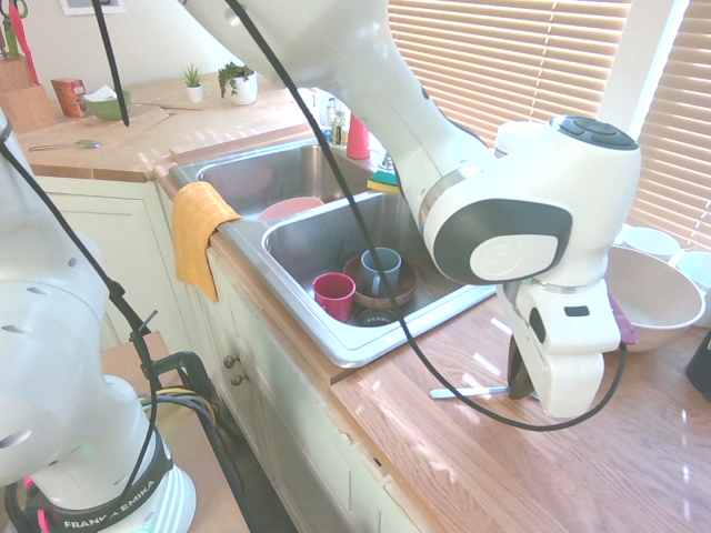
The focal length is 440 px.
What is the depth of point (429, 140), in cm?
41.1
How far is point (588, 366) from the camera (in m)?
0.385
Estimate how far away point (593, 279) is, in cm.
38.7
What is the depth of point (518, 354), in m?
0.521
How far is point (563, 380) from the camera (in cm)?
38.8
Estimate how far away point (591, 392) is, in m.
0.394
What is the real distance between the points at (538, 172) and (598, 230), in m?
0.073
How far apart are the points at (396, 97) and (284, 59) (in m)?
0.152
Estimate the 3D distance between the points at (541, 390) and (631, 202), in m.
0.192
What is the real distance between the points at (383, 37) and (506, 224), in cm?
16.1
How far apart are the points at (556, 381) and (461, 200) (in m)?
0.188
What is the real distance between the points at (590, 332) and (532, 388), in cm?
16.5
